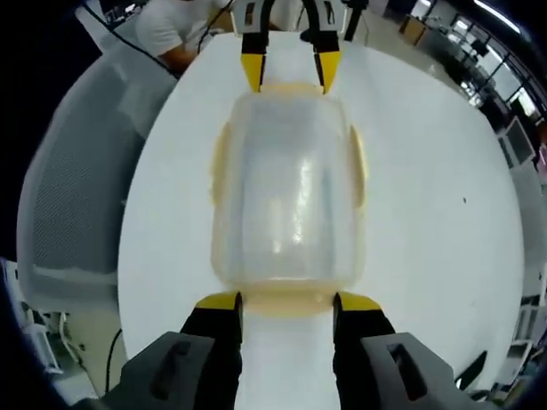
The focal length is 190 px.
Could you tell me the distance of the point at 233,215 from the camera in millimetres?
187

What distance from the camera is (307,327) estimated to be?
0.17 m

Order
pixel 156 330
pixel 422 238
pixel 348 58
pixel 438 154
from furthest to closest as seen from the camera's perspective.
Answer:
pixel 348 58
pixel 438 154
pixel 422 238
pixel 156 330

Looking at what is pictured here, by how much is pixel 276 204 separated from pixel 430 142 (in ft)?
1.08

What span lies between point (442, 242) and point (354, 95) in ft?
0.96

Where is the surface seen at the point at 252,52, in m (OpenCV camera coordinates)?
(-0.022, -0.142, 0.131)

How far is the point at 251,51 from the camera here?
13.1 centimetres

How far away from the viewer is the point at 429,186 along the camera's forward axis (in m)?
0.23

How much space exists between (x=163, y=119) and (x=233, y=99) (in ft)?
0.42

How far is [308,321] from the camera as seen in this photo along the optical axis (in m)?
0.17

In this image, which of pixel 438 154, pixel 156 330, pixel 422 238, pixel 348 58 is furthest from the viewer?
pixel 348 58

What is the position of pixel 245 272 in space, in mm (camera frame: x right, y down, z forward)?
(-27, 64, 169)

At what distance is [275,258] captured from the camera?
0.17 meters

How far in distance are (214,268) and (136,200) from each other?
0.501ft

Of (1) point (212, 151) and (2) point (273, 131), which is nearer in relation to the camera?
(2) point (273, 131)

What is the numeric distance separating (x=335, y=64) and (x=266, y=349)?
0.993 ft

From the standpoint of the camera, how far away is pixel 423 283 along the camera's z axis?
18.2 centimetres

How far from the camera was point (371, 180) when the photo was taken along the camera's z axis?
0.23m

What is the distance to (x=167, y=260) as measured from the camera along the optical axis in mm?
195

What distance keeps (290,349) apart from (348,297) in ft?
0.43

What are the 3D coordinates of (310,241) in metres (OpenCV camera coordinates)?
(0.035, 0.034, 0.171)

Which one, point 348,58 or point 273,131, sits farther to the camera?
point 348,58

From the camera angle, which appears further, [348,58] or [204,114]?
[348,58]
